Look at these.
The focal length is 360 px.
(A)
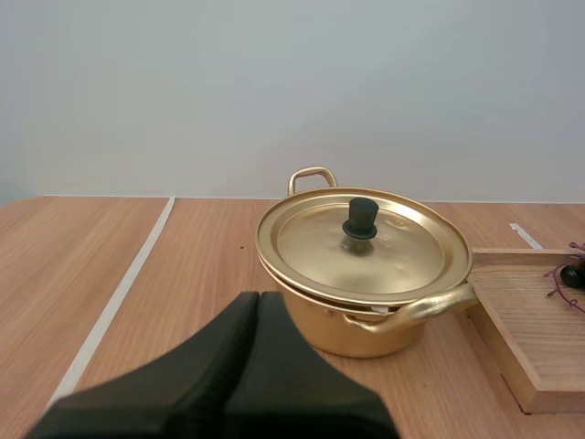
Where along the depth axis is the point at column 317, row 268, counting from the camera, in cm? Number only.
25.5

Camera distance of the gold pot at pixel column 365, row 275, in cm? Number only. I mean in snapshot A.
24.8

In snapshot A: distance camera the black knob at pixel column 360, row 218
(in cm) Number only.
27.4

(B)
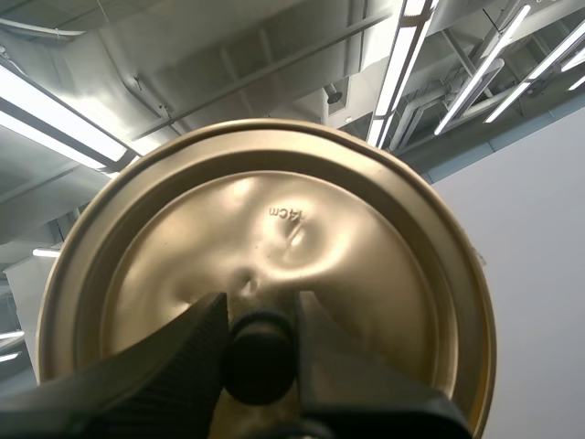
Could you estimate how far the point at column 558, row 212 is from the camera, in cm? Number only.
36.7

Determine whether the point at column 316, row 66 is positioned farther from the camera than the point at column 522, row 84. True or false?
False.

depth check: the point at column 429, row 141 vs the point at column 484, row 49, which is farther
point at column 429, row 141

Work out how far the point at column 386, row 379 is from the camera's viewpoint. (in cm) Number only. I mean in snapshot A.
25.8

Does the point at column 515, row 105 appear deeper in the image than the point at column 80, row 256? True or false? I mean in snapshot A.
True.

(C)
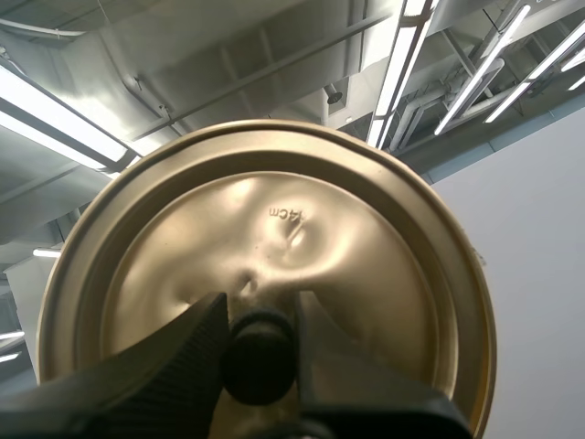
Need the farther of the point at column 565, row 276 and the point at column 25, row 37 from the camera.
point at column 25, row 37

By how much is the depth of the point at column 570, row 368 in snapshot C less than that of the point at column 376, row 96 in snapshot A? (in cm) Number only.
11.0

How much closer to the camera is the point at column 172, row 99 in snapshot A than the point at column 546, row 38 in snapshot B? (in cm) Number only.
275.4

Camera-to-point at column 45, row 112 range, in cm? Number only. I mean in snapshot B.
109.4

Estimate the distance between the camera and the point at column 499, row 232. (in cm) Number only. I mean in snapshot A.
44.1

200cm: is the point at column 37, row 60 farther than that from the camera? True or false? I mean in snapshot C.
False.

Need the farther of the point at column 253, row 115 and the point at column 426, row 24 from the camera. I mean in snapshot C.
point at column 253, row 115

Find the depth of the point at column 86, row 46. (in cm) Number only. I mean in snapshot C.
129.1

